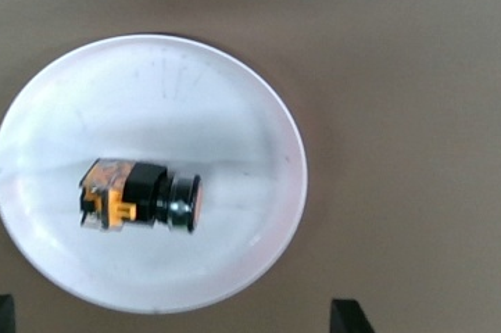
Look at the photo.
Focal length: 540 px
### Check whether the end effector's approach axis comes within 1 cm of the switch @ 138,199.
No

### What's the forward offset of the switch @ 138,199 from the fingertips along the tool axis in cm?
I'd say 13.8 cm.

